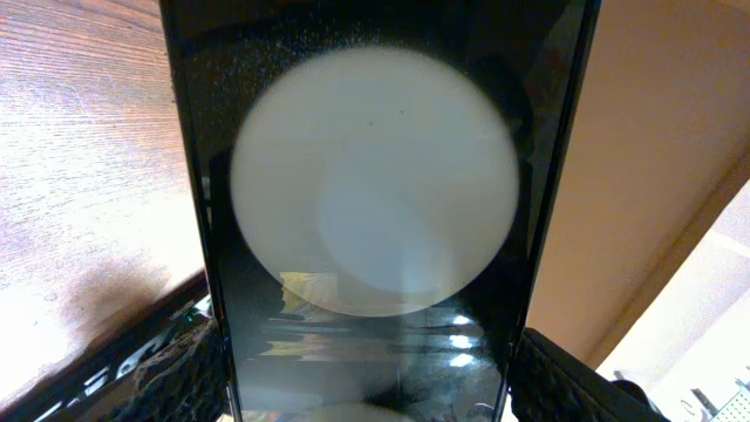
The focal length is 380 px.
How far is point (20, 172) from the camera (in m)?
0.222
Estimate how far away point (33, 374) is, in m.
0.308
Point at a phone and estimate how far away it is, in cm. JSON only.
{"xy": [376, 110], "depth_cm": 7.1}
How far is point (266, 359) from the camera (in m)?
0.095
